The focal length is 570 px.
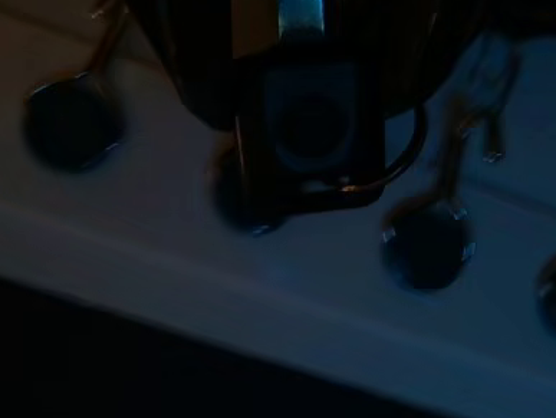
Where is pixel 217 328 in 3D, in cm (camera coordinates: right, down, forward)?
(-1.3, 2.5, 11.9)

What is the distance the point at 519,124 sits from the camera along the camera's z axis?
131 millimetres

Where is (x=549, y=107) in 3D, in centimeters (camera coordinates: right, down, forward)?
(6.3, -2.4, 13.3)

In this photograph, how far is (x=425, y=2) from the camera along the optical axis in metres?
0.079

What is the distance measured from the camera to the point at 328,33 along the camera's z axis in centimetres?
9.0

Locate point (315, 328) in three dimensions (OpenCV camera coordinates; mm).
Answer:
(8, 25, 123)

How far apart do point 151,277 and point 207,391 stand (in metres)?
0.027

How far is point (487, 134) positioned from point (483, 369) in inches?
2.07

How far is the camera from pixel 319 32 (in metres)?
0.090

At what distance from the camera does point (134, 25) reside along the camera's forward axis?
0.115 metres

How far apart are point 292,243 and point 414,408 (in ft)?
0.150

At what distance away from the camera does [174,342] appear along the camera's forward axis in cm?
11.8

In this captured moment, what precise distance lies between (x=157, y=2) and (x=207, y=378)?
0.078 m

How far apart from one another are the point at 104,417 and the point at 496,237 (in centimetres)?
9.3

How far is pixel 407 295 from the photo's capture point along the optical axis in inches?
4.97

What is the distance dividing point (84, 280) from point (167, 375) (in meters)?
0.026

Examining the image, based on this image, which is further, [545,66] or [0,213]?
[545,66]

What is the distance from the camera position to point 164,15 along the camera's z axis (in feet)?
0.248

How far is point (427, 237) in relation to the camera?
0.125 meters
